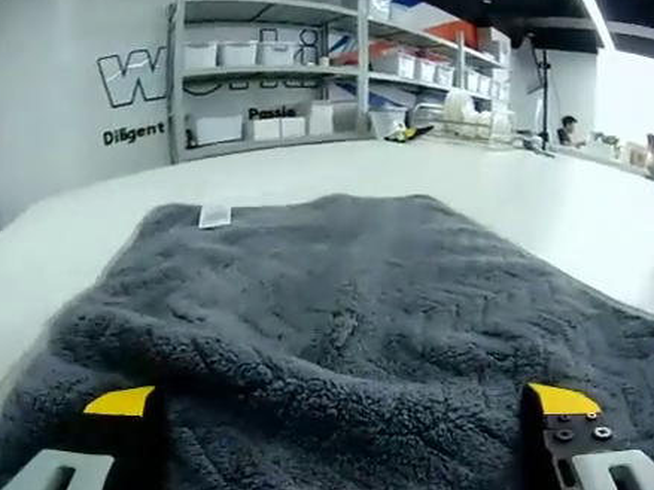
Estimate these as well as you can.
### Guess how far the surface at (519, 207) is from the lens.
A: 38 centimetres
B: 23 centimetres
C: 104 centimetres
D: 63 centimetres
A

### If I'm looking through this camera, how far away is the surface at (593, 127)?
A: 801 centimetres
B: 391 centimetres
B

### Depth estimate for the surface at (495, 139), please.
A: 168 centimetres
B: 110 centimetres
B

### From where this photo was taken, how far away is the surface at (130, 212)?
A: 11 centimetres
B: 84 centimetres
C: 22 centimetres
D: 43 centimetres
D

